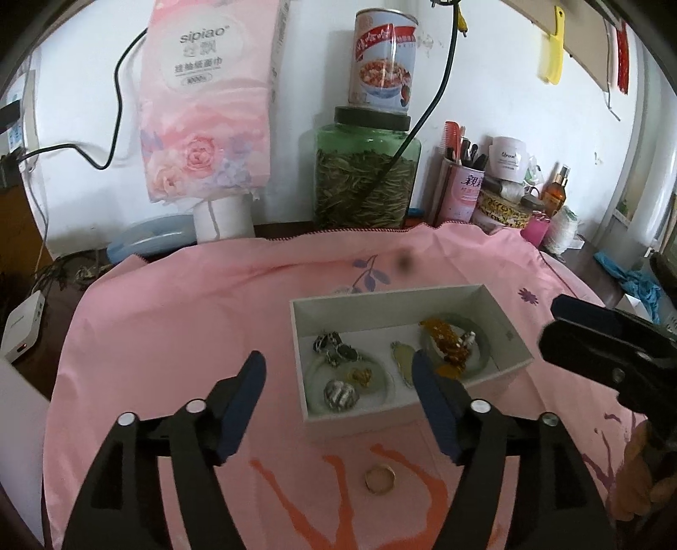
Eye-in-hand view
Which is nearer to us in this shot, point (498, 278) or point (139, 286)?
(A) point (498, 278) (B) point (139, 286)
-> (B)
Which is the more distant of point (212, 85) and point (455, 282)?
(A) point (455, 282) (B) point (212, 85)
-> (A)
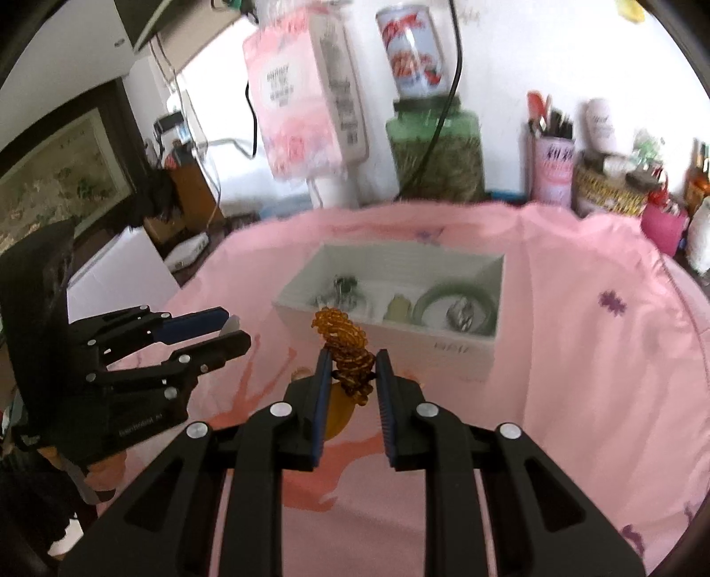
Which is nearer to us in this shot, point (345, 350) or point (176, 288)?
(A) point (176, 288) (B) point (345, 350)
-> (B)
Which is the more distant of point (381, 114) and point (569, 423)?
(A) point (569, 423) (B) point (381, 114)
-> (B)
